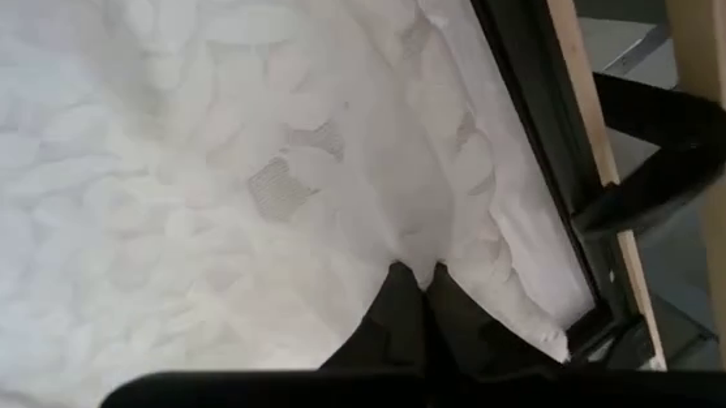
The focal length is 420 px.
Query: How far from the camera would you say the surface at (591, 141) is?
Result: It's 20.2 cm away.
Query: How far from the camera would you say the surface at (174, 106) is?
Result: It's 14.5 cm away.
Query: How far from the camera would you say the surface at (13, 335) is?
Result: It's 15.4 cm away.
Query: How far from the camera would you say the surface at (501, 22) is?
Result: It's 16.6 cm away.
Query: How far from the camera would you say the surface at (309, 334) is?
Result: It's 19.9 cm away.
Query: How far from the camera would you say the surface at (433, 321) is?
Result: It's 7.9 cm away.
